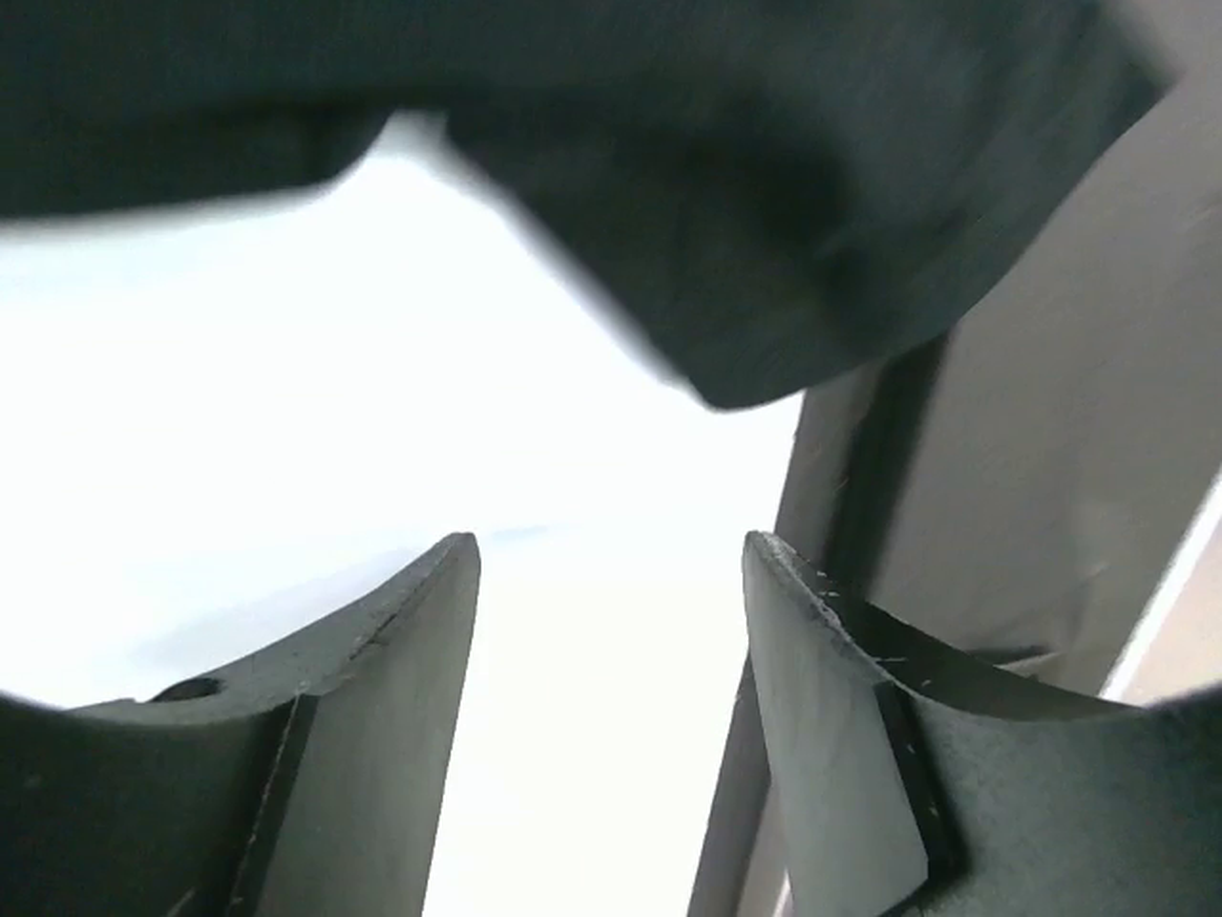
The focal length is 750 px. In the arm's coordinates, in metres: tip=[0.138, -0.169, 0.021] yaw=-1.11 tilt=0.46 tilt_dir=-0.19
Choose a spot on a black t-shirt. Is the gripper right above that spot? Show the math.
Black t-shirt: pixel (764, 172)
Spot straight below the gripper: (589, 502)
Gap right in the image ≈ 0.035 m
Gap up in the image ≈ 0.068 m
Image right, in the arm's axes = (cos(yaw), sin(yaw)) = (cos(-1.11), sin(-1.11)) = (0.445, -0.896)
Image up, in the arm's axes = (-sin(yaw), cos(yaw)) = (0.896, 0.445)
Move = gap right * image right + gap up * image up = 0.035 * (0.445, -0.896) + 0.068 * (0.896, 0.445) = (0.077, -0.001) m
Goal = tip + move = (0.138, -0.169) + (0.077, -0.001) = (0.215, -0.170) m
Distance to move = sqrt(0.077^2 + (-0.001)^2) = 0.077 m
Lined up (within 0.02 m)? 0.077 >= 0.02, so no
